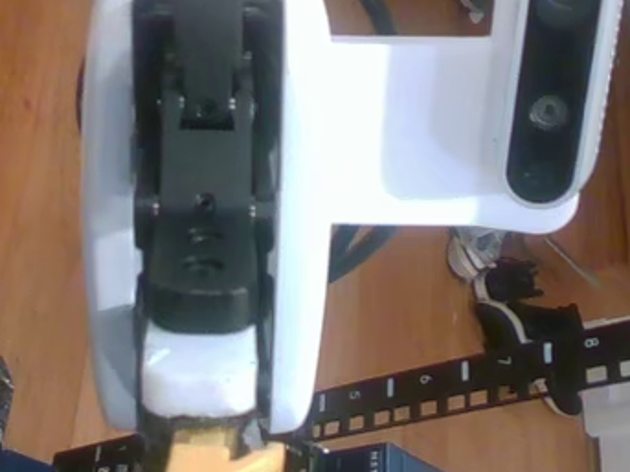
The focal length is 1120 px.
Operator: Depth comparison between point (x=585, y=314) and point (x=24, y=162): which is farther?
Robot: Point (x=585, y=314).
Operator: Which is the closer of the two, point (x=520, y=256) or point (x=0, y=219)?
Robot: Point (x=0, y=219).
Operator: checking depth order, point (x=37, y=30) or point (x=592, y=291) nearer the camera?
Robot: Point (x=37, y=30).
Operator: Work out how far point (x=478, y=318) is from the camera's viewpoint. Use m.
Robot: Around 3.04 metres.
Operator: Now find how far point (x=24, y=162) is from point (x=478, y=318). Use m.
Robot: Around 1.52 metres.
